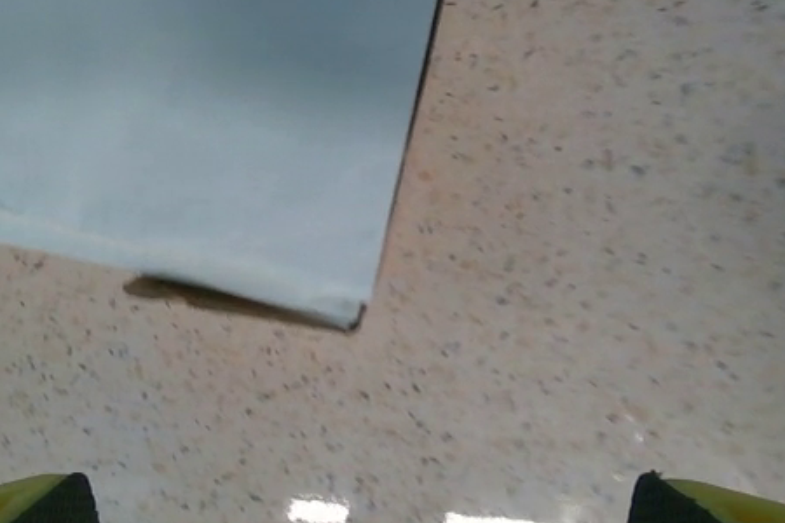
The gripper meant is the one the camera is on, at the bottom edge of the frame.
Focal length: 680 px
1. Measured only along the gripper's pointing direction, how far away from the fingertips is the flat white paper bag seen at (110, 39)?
around 9.5 cm
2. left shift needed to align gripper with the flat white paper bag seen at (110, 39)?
yes
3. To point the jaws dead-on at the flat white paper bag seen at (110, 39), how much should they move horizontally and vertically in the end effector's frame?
5.9 cm left; 4.8 cm up
